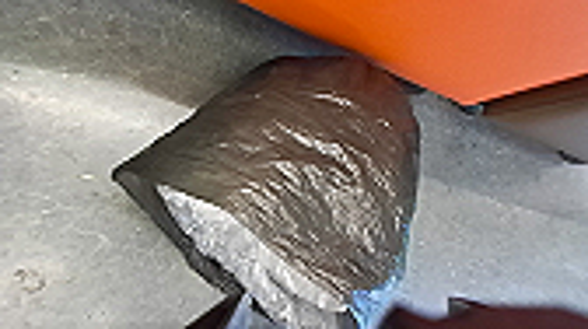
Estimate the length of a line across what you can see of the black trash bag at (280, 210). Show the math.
Actual size ~ 32.5 cm
Edges: (209, 276), (405, 97)
Size in pixels = sqrt((405 - 209)**2 + (276 - 97)**2) = 265 px
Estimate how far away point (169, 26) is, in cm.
43.0
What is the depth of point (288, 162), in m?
0.268
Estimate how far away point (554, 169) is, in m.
0.883
